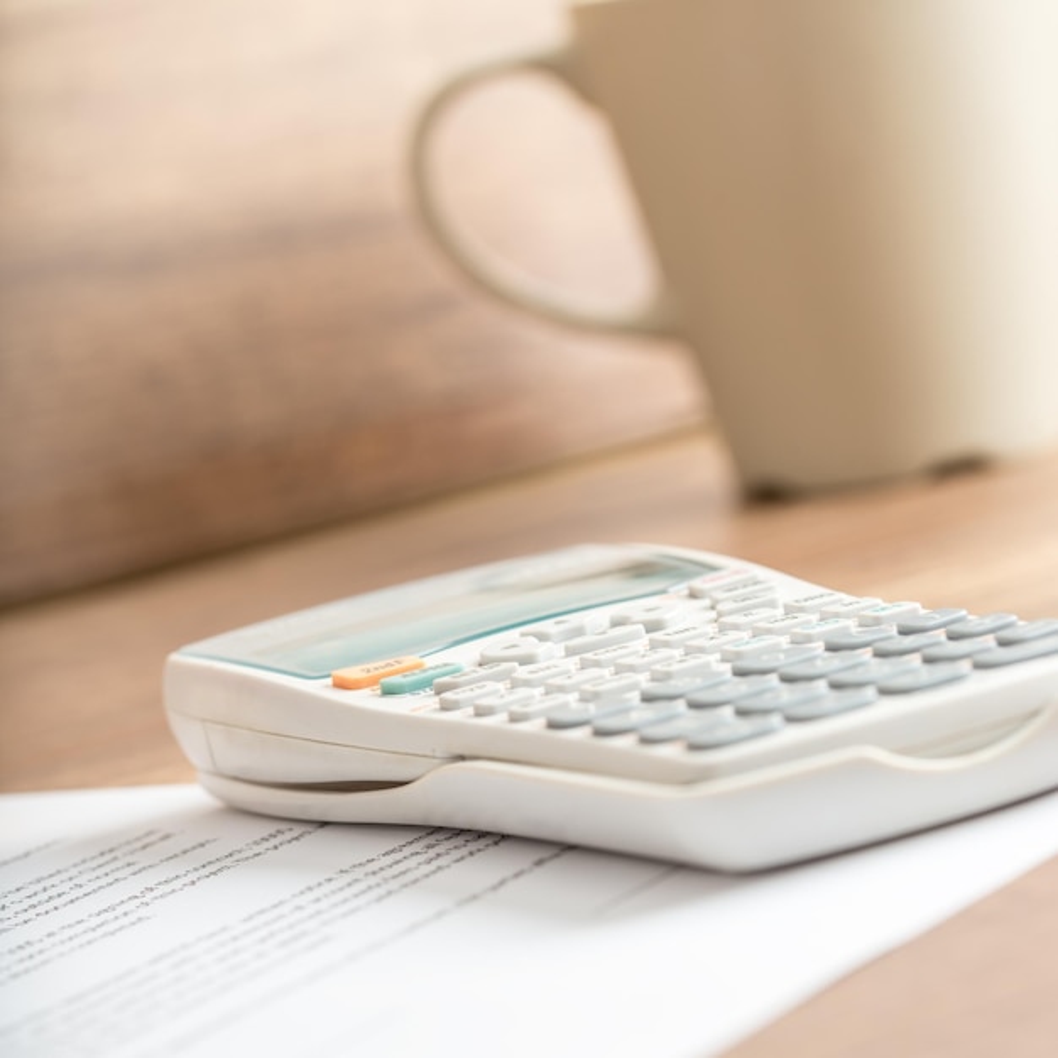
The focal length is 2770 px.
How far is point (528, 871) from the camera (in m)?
0.318
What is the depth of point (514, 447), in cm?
67.4
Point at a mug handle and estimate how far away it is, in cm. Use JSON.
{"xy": [502, 269], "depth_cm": 58.5}
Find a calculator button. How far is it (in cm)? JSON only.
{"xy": [834, 703], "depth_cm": 30.5}
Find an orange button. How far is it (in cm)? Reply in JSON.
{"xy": [372, 673], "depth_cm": 35.5}
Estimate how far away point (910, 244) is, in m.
0.531
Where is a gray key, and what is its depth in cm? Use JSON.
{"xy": [638, 717], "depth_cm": 31.2}
